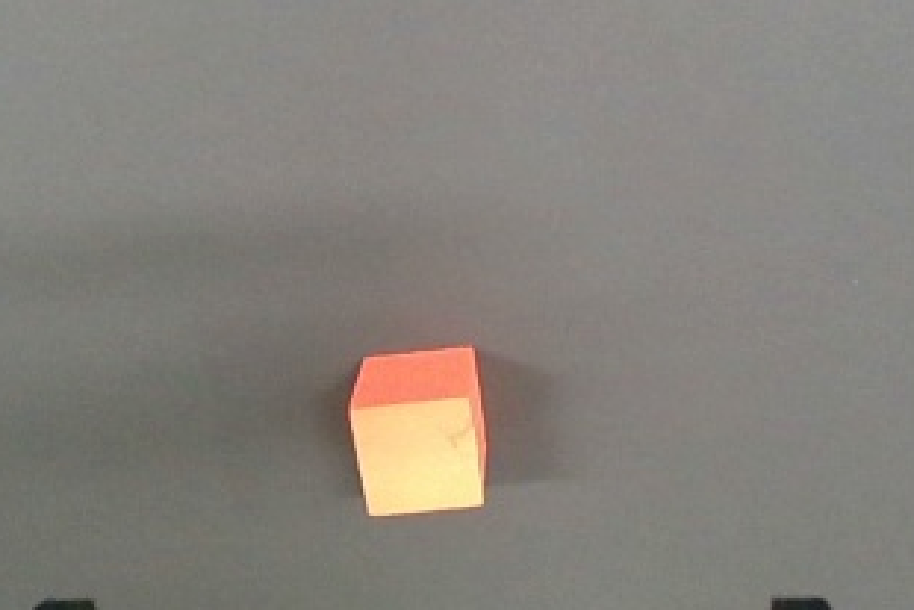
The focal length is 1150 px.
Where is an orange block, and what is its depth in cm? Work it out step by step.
Pixel: (417, 425)
Edges: (410, 351), (426, 509)
Apparent span = sqrt((426 - 410)**2 + (509 - 351)**2) = 159 px
Real span ~ 8.3 cm
Distance from the camera = focal length * real span / apparent span = 1150 * 8.3 / 159 = 60.0 cm
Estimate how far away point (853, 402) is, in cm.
61.8
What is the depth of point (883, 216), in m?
0.58
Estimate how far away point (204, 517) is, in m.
0.65
